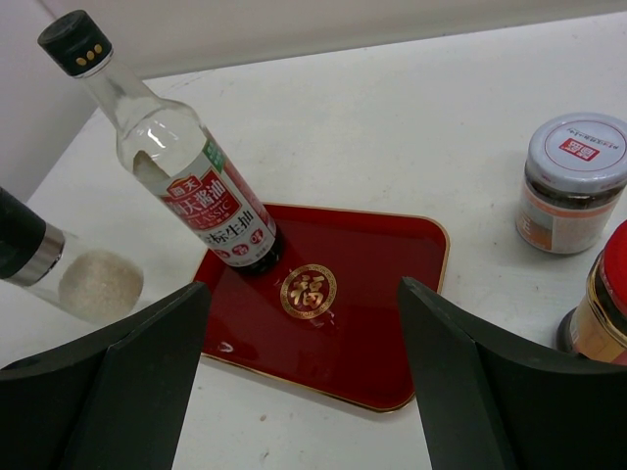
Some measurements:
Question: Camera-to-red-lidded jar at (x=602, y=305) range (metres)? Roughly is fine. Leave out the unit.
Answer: 0.18

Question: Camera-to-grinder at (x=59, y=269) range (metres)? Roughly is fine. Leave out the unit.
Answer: 0.28

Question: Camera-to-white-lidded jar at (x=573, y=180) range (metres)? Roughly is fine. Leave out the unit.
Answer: 0.24

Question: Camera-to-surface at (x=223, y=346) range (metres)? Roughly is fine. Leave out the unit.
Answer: 0.36

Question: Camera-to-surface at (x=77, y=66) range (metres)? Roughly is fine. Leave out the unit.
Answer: 0.21

